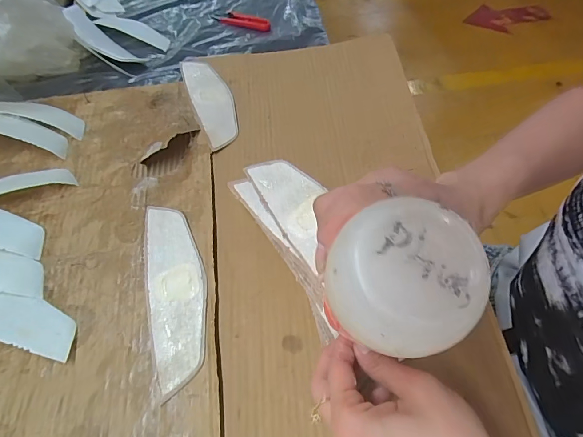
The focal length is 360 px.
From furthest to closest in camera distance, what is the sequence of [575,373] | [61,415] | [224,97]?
[224,97] → [61,415] → [575,373]

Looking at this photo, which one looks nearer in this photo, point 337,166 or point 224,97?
point 337,166

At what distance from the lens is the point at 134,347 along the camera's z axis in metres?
0.292

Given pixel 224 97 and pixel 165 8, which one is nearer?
pixel 224 97

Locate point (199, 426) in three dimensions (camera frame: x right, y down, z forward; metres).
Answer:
(-0.067, 0.151, 0.260)

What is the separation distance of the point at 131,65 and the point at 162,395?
42.8cm

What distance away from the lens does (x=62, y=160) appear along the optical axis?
0.405 metres

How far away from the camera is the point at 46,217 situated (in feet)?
1.201

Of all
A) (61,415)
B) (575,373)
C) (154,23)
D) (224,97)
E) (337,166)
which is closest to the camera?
(575,373)

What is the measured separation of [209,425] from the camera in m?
0.258

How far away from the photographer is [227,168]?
0.394 m

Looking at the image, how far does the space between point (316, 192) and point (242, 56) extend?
29.2cm

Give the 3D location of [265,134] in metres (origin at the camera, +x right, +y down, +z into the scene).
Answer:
(-0.031, -0.100, 0.423)

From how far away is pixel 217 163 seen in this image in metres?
0.396

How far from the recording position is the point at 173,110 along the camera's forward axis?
442 millimetres

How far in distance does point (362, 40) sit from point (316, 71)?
3.19 inches

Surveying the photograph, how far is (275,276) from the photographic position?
32.3 centimetres

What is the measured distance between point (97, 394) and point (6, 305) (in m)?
0.114

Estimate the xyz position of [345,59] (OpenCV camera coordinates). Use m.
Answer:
(0.070, -0.209, 0.470)

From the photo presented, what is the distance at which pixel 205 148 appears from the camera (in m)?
0.405

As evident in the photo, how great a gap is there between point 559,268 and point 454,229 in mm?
138

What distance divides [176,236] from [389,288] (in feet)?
0.831

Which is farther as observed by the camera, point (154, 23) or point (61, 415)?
point (154, 23)
